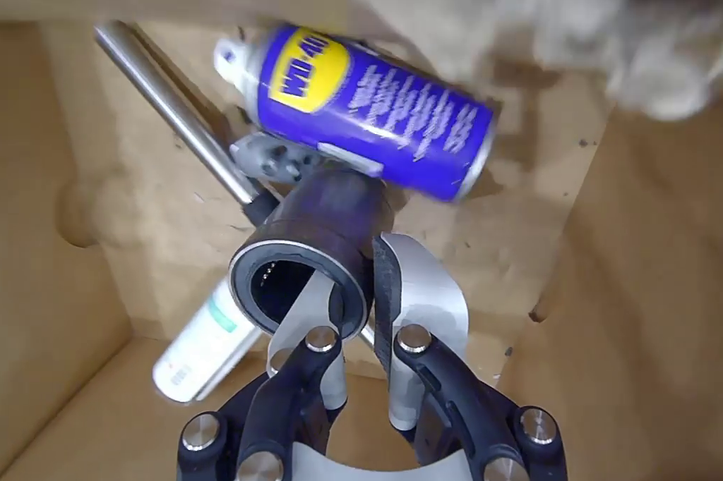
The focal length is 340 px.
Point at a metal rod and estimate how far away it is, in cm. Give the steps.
Pixel: (167, 104)
Endpoints: (104, 24), (252, 201)
Size in pixels = √((252 - 104)² + (201 - 24)²) = 231 px
Actual size ≈ 10.3 cm
Depth = focal length × actual size / size in pixels = 340 × 10.3 / 231 = 15.2 cm
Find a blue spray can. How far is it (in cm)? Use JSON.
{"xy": [375, 113], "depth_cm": 12.4}
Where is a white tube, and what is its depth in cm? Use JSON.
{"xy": [204, 344], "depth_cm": 18.4}
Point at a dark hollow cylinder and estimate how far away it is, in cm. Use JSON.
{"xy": [317, 239], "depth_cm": 10.5}
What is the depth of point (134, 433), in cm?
20.4
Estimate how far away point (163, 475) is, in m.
0.187
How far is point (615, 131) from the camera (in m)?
0.151
